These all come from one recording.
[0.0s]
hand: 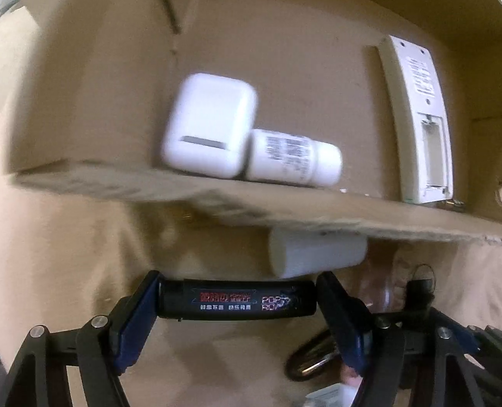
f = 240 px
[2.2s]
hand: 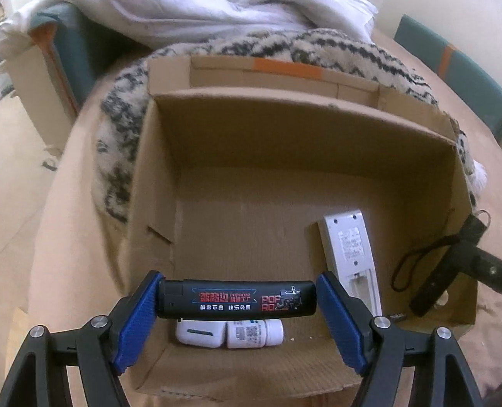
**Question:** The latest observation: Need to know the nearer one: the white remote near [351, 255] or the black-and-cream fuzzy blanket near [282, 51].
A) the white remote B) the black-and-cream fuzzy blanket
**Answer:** A) the white remote

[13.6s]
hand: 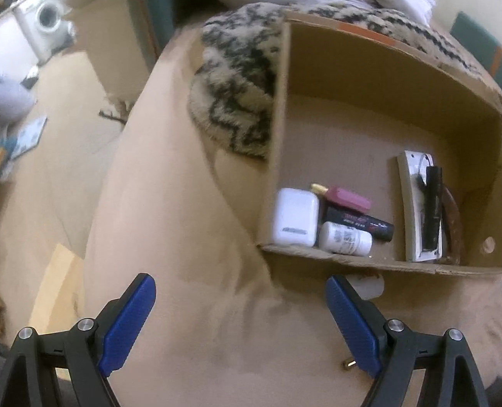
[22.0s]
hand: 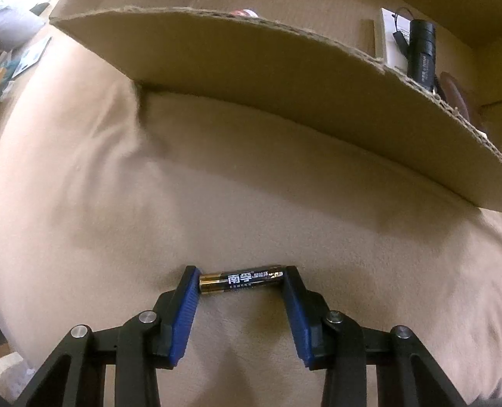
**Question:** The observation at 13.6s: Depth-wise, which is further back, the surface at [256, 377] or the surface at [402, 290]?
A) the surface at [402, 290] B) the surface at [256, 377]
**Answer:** A) the surface at [402, 290]

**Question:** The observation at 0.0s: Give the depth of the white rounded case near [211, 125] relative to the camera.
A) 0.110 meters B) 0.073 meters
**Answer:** A) 0.110 meters

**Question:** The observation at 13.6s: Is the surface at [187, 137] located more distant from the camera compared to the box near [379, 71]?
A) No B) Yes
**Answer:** B) Yes

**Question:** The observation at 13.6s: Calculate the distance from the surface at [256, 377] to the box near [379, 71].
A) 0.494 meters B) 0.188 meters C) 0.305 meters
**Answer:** C) 0.305 meters

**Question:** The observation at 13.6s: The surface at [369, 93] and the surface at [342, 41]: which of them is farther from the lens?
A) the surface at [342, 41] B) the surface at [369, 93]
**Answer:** B) the surface at [369, 93]

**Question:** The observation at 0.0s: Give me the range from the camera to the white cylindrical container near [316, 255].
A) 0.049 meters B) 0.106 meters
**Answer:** B) 0.106 meters

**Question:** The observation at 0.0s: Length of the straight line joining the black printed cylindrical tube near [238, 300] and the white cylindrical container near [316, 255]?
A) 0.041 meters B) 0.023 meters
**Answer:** A) 0.041 meters

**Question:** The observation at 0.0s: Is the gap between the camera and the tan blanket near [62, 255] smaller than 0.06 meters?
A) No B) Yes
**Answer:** A) No

